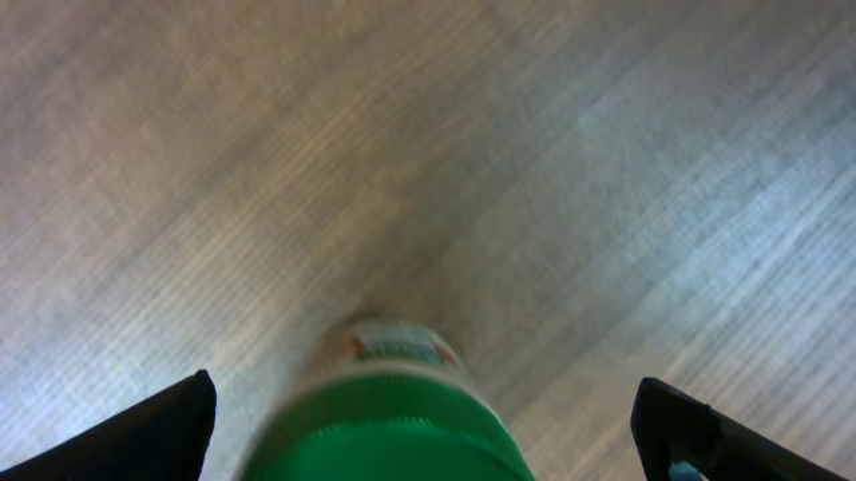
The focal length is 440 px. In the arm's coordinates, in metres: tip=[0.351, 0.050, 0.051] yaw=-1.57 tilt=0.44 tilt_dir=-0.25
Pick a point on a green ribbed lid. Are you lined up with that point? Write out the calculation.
Green ribbed lid: pixel (384, 426)
Where the gripper would land: (423, 398)
Error right in the picture ≈ -0.009 m
Error up in the picture ≈ 0.003 m
Picture right, in the arm's axes = (cos(yaw), sin(yaw)) = (cos(-1.57), sin(-1.57)) = (0.001, -1.000)
Picture up, in the arm's axes = (-sin(yaw), cos(yaw)) = (1.000, 0.001)
Move = error right × picture right + error up × picture up = -0.009 × (0.001, -1.000) + 0.003 × (1.000, 0.001) = (0.003, 0.009) m
Target = tip + move = (0.351, 0.050) + (0.003, 0.009) = (0.354, 0.059) m
Distance to move = √(0.003² + 0.009²) = 0.009 m
Lined up (within 0.02 m)? 0.009 < 0.02, so yes
